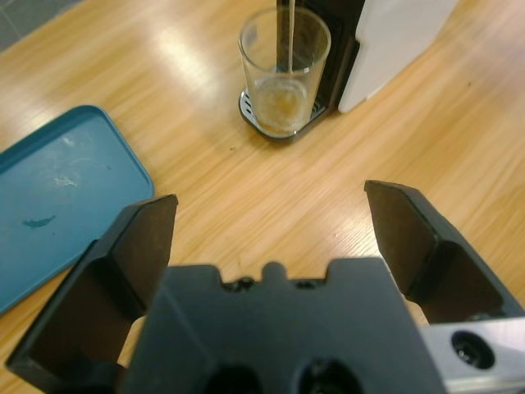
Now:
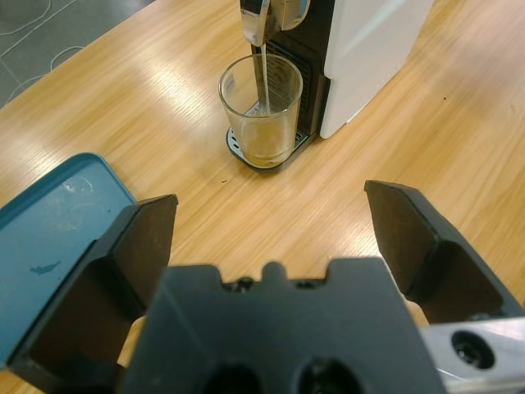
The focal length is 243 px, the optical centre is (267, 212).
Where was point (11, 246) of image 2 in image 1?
[5, 197]
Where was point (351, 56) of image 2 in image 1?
[386, 18]
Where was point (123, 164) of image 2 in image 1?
[127, 121]
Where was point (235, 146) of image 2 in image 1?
[248, 111]
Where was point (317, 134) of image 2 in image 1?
[335, 106]
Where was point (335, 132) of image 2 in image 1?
[354, 107]
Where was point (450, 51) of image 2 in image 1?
[479, 36]
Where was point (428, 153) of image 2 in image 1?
[447, 139]
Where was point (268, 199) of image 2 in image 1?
[278, 171]
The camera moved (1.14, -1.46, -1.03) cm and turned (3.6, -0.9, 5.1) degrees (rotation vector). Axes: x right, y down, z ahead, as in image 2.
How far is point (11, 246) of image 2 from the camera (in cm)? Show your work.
Same point in image 1: (5, 197)
Lens distortion: too large to triangulate
Depth ~ 28.6 cm
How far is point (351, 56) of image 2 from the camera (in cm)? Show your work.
Same point in image 1: (386, 18)
Lens distortion: small
With the camera's turn undone = (386, 18) rotated by (-3.6, 0.9, -5.1) degrees = (369, 31)
Disparity in y = 31 - 56 = -25 px
Pixels from centre = 31 - 212 = -181 px
Depth = (focal length * move down - pixels from centre * move ahead) / disparity = (243 * (-1.46) - (-181) * (-1.03)) / (-25) = (-354.78 - 186.43) / (-25) = -541.21 / (-25) = 21.6 cm
